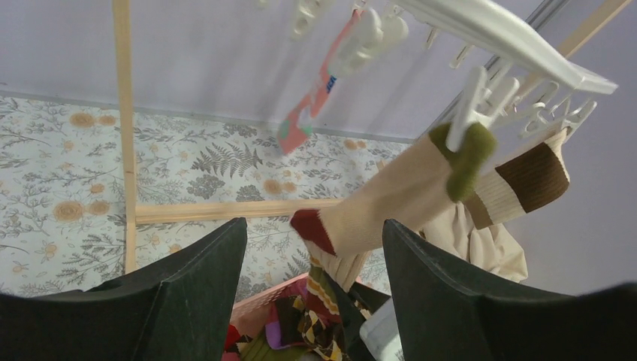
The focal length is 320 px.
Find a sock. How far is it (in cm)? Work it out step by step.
Location: (425, 180)
Opposite edges: (316, 244), (493, 137)
Span in the image = sqrt((493 - 316)^2 + (244 - 137)^2) = 207 px
Actual span ≈ 15.1 cm
Depth = focal length * actual span / span in the image = 320 * 15.1 / 207 = 23.3 cm
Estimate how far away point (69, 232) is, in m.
0.494
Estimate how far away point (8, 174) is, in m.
0.508
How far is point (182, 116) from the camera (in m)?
0.717
